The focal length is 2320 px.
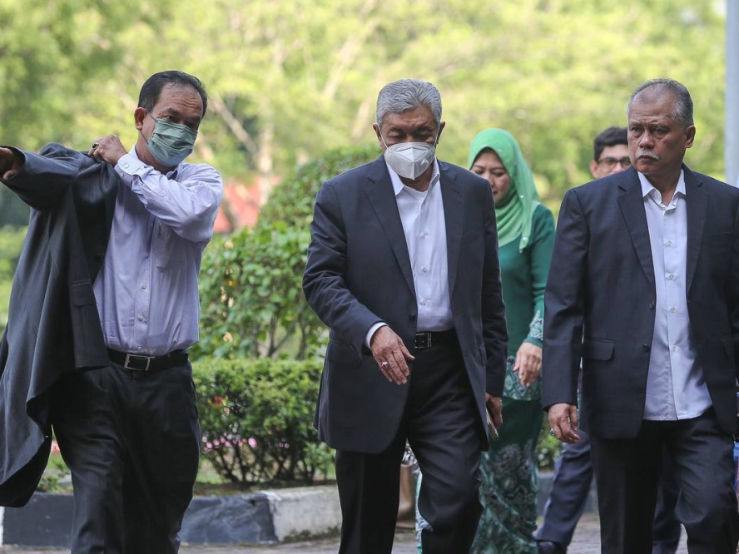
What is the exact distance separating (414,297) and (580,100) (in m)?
35.3

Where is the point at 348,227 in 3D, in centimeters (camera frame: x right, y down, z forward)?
(-8, -18, 857)

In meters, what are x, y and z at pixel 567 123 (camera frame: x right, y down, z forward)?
(3.79, -2.93, 44.35)

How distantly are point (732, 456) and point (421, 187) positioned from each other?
1.53 metres

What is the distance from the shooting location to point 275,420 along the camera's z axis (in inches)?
537

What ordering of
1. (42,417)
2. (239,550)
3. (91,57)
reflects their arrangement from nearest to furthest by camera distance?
(42,417)
(239,550)
(91,57)

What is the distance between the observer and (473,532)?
8520 millimetres

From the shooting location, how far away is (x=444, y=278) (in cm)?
856

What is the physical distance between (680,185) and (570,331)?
0.75m

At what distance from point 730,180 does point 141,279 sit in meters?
11.2

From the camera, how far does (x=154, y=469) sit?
8.76 metres

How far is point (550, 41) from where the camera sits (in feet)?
143

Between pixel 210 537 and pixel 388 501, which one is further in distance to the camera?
pixel 210 537

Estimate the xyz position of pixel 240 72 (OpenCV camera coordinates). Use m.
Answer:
(-2.21, -3.49, 39.74)

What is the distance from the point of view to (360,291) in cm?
851

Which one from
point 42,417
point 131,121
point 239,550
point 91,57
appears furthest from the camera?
point 131,121

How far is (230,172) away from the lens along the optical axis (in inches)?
1719

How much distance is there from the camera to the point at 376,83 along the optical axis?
42.1 m

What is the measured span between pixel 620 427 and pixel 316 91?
3413 centimetres

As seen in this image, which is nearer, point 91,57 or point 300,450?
point 300,450

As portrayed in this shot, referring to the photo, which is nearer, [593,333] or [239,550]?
[593,333]

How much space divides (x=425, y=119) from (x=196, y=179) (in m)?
0.94

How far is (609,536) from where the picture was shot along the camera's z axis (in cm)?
856
